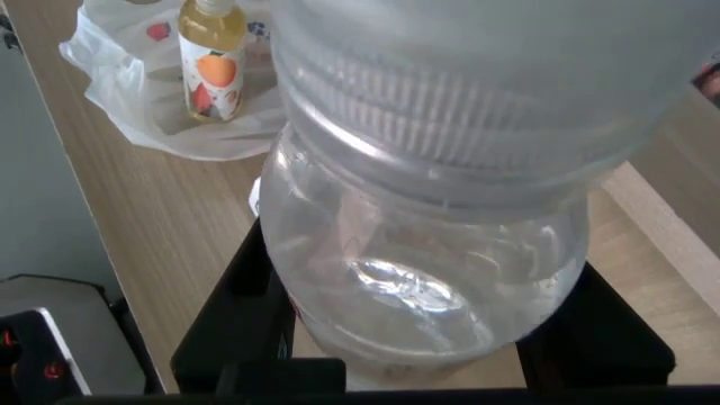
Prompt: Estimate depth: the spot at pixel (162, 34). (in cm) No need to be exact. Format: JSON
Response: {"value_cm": 39}

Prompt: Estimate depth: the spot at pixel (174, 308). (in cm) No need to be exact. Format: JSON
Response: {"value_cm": 36}

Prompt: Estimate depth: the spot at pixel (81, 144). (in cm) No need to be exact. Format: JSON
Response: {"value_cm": 41}

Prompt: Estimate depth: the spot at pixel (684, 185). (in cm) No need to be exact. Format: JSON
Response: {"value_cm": 26}

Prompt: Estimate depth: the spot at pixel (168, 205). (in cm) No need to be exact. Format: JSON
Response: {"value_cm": 41}

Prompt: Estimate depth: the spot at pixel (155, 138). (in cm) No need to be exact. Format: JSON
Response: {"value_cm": 37}

